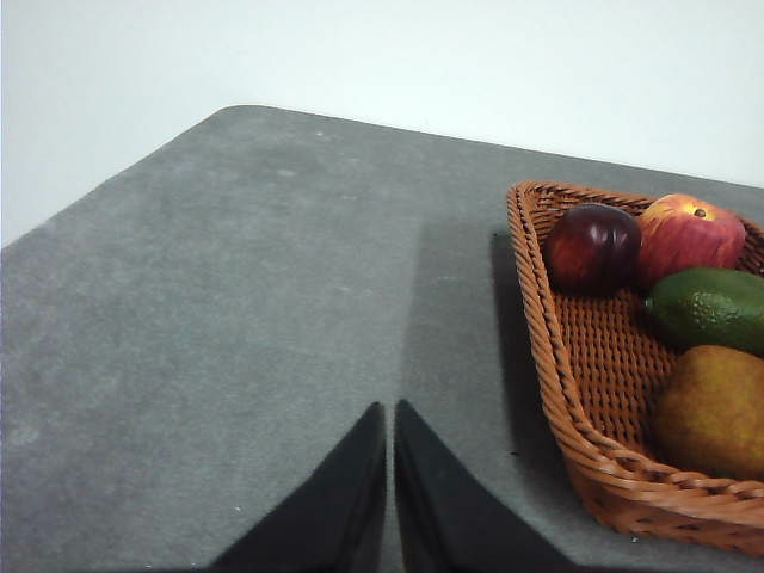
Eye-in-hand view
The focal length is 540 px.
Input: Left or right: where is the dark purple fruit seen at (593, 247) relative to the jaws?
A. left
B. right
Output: B. right
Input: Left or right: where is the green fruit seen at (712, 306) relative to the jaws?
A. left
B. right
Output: B. right
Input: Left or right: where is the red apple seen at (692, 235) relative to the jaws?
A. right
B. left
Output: A. right
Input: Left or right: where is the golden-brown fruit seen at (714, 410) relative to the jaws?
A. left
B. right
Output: B. right
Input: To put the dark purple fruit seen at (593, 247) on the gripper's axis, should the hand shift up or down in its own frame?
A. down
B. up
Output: A. down
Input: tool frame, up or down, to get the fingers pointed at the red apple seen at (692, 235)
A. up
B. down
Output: B. down
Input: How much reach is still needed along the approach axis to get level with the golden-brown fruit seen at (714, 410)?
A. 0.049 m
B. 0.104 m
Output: B. 0.104 m
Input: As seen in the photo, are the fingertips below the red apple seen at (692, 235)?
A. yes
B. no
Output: A. yes
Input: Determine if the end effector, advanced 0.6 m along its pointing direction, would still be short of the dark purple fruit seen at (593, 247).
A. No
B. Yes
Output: A. No
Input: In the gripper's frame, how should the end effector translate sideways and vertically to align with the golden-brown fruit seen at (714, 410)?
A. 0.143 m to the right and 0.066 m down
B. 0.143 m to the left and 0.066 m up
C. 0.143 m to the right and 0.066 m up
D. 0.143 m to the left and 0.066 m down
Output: A. 0.143 m to the right and 0.066 m down
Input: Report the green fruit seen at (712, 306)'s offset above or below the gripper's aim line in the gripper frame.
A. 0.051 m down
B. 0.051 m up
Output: A. 0.051 m down
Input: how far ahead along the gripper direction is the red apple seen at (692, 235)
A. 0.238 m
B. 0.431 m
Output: A. 0.238 m
